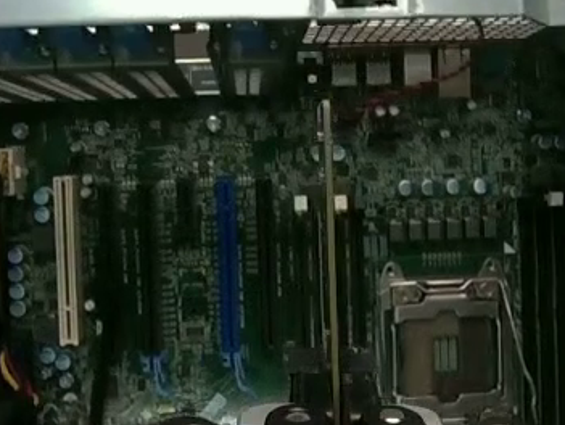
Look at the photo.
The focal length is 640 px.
how far past point column 119, row 81 is point column 164, row 206, depth-wise
Measure in inches. Roughly 3.0 inches
Where along the depth axis is point column 108, row 277, counting from the camera? Measure in inches. Roughly 13.4 inches
I'd like the distance from the camera to point column 245, row 95. Measure in inches. Roughly 13.4 inches
Compare the depth of point column 485, row 277 and point column 206, row 4. Which is farther? Point column 485, row 277
what is distance of point column 50, row 89 to the camera
Measure in inches. Roughly 11.0 inches
